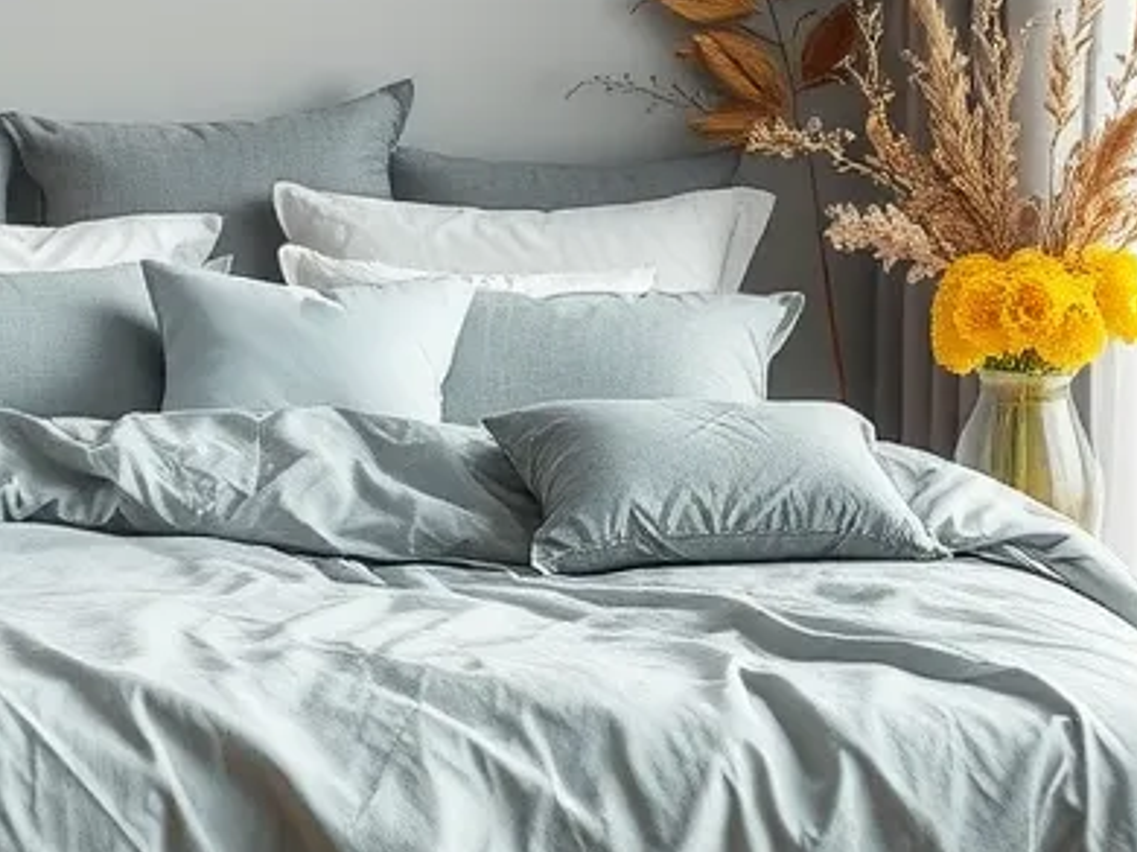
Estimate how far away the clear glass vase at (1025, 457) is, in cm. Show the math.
Edges: (1067, 375), (1068, 523)
Real span ~ 19.7 cm
Span in the image = sqrt((1068 - 1067)**2 + (523 - 375)**2) = 148 px
Focal length ~ 2980 px
Distance from the camera = focal length * real span / span in the image = 2980 * 19.7 / 148 = 396.7 cm
